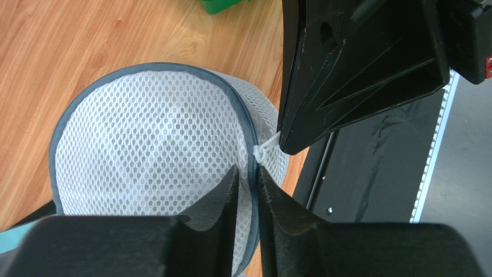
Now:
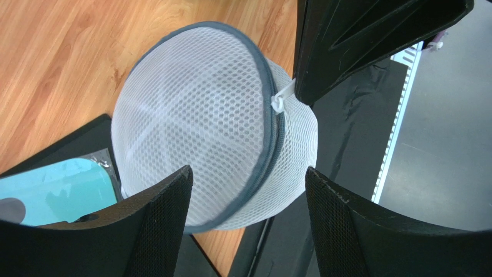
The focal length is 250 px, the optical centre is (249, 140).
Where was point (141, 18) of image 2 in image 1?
[153, 54]
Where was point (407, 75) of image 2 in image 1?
[444, 100]
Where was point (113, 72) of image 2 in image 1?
hidden
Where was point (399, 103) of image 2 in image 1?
[435, 131]
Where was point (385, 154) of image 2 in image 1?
[419, 189]
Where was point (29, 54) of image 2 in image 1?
[45, 98]
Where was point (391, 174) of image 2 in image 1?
[427, 212]
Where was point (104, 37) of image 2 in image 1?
hidden
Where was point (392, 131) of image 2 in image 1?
[427, 164]
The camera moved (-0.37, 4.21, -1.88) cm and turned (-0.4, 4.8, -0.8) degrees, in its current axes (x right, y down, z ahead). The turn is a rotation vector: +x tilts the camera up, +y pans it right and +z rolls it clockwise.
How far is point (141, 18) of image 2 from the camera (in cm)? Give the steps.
Match in image 1: (153, 54)
Lens distortion: small
Without the rotation = (153, 54) rotated by (0.4, -4.8, 0.8) degrees = (129, 47)
Parallax in y = 47 - 18 = 29 px
Pixels from centre = 47 - 140 = -93 px
Depth = (focal length * move down - pixels from centre * move ahead) / parallax = (250 * 4.21 - (-93) * (-1.88)) / 29 = (1052.5 - 174.84) / 29 = 877.66 / 29 = 30.3 cm
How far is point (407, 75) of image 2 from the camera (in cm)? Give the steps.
Match in image 1: (444, 100)
Lens distortion: small
Without the rotation = (444, 100) rotated by (0.4, -4.8, 0.8) degrees = (413, 103)
Parallax in y = 103 - 75 = 28 px
Pixels from centre = 103 - 140 = -37 px
Depth = (focal length * move down - pixels from centre * move ahead) / parallax = (250 * 4.21 - (-37) * (-1.88)) / 28 = (1052.5 - 69.56) / 28 = 982.94 / 28 = 35.1 cm
